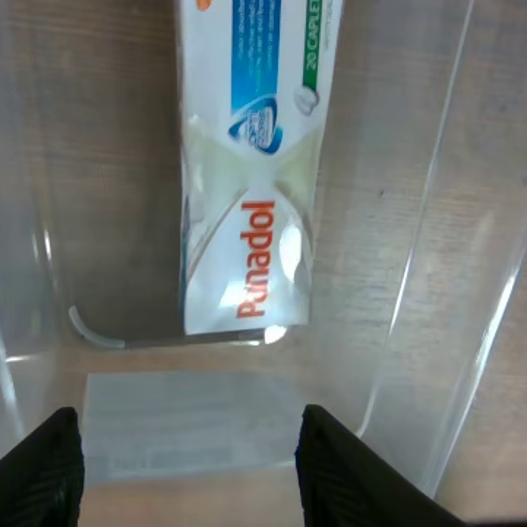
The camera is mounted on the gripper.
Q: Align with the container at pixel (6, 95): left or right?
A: left
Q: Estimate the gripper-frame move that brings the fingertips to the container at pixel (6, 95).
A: left by 6.7 centimetres, up by 5.2 centimetres, forward by 10.8 centimetres
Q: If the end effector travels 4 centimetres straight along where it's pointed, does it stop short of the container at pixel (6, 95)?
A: yep
